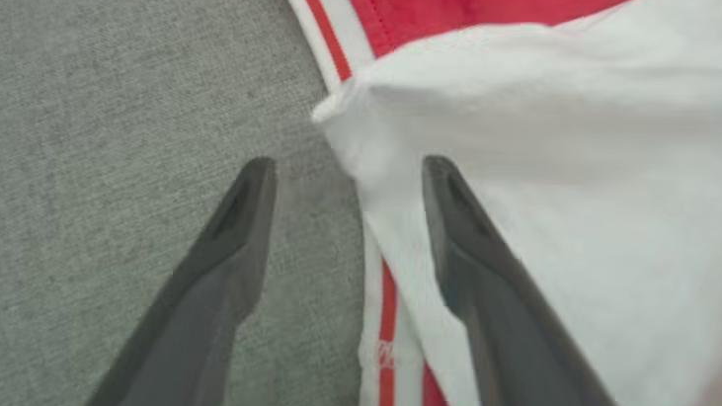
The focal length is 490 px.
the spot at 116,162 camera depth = 5.0 inches
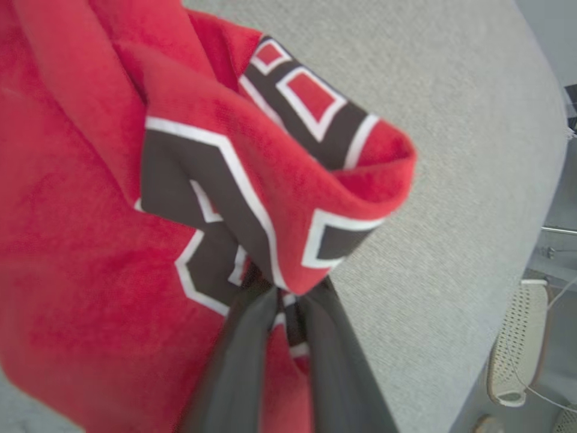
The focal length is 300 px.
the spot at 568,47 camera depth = 10.0 inches
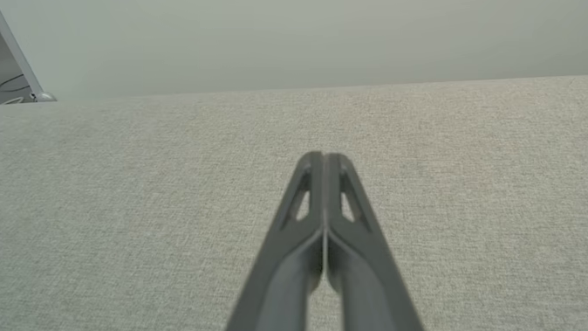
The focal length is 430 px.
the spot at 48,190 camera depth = 14.2 inches
